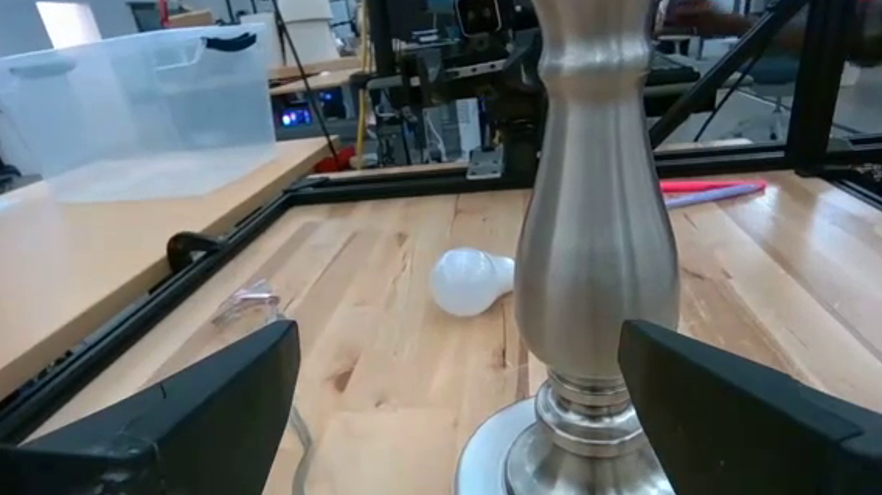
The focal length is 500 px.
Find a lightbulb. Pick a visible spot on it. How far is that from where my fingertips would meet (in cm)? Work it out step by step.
Where the fingertips would meet: pixel (465, 348), depth ≈ 11.0 cm
Lightbulb: pixel (471, 273), depth ≈ 41.6 cm
Forward = object depth − fingertip depth = 41.6 − 11.0 = 30.6 cm
Right of the fingertips ≈ 3.3 cm
Down from the fingertips ≈ -0.8 cm
Total distance = √(forward² + right² + down²) = √(30.6² + 3.3² + (-0.8)²) = 30.8 cm
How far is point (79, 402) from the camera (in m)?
0.376
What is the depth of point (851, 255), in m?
0.402
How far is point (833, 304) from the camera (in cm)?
34.8
